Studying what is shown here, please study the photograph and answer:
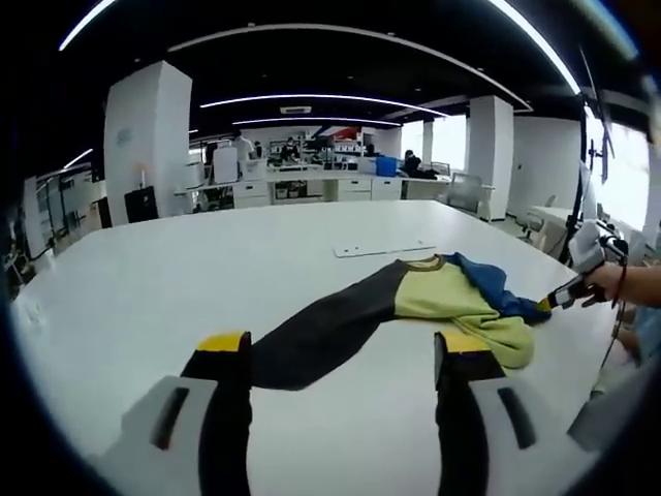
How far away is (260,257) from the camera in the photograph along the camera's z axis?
518 millimetres

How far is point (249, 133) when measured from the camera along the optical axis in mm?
5915

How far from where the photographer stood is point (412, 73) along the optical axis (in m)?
3.052

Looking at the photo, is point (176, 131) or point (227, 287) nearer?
point (227, 287)

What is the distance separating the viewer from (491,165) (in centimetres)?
344.8

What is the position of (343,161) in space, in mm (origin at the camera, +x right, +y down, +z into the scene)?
(73, -2139, 5528)

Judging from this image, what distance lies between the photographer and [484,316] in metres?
0.272

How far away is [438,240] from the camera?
641mm

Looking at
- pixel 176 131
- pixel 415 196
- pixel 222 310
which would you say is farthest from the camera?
pixel 415 196

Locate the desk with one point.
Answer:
(155, 299)

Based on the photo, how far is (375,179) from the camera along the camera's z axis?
2.459 m

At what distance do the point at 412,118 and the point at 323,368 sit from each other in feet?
24.370

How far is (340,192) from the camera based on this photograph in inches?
94.83

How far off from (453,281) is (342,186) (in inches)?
83.28

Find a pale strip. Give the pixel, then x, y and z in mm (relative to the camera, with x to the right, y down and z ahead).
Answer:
(383, 248), at (115, 16, 579)

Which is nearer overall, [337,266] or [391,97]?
[337,266]

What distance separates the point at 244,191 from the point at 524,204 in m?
5.539

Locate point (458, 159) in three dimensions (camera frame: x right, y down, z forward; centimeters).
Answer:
(314.5, -221.4, 494.0)

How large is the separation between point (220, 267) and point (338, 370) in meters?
0.381
